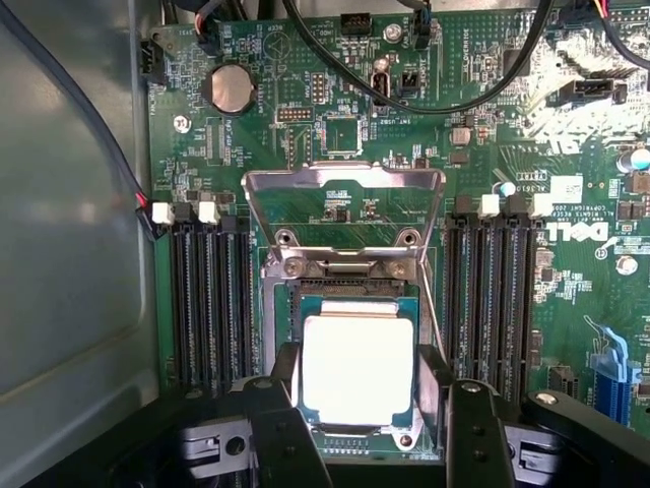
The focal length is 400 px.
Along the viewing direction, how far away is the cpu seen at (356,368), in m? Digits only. 0.143
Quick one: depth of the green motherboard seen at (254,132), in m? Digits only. 0.181
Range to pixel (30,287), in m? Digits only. 0.122
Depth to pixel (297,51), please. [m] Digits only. 0.176
